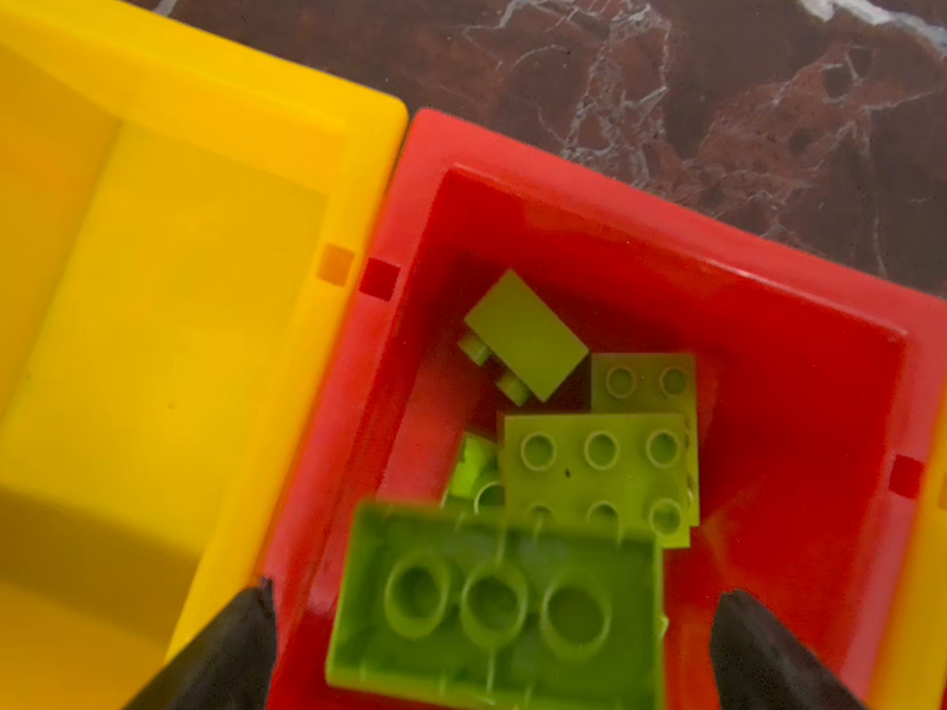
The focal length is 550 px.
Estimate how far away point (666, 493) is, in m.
0.143
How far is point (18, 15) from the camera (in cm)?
11.5
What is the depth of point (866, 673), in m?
0.108
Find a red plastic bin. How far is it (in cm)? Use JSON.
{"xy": [826, 347], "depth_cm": 13.1}
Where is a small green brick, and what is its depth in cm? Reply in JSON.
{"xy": [514, 327], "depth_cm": 15.6}
